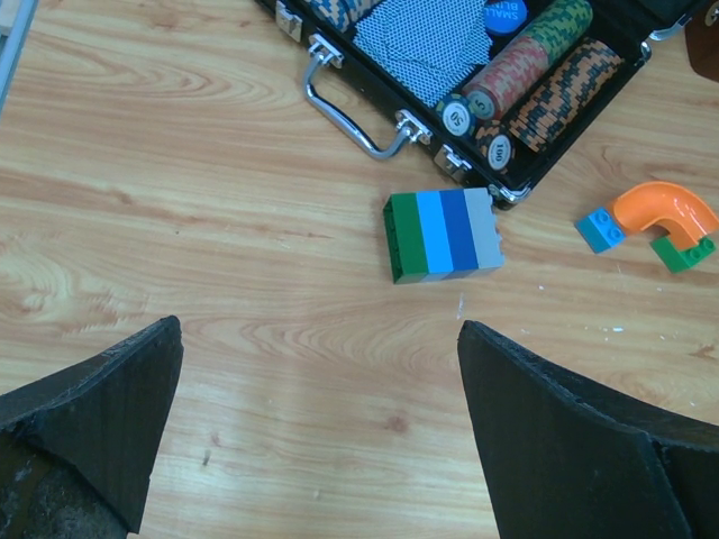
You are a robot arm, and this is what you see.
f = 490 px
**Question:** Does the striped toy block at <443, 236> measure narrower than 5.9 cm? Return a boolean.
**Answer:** false

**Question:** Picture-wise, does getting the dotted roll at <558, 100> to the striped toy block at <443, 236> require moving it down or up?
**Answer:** down

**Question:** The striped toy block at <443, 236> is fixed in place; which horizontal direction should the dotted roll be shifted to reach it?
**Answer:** left

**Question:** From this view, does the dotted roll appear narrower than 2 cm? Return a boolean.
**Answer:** false

